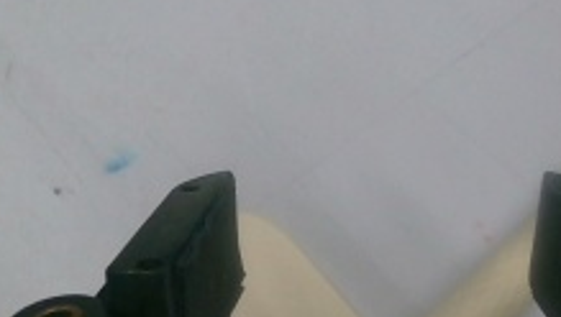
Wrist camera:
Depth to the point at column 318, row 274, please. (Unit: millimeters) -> 189 millimetres.
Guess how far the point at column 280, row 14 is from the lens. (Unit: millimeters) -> 265 millimetres.
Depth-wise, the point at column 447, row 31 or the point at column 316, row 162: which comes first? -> The point at column 316, row 162.
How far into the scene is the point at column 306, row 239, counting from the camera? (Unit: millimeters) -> 199 millimetres.
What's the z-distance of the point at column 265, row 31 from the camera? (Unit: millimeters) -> 257 millimetres.
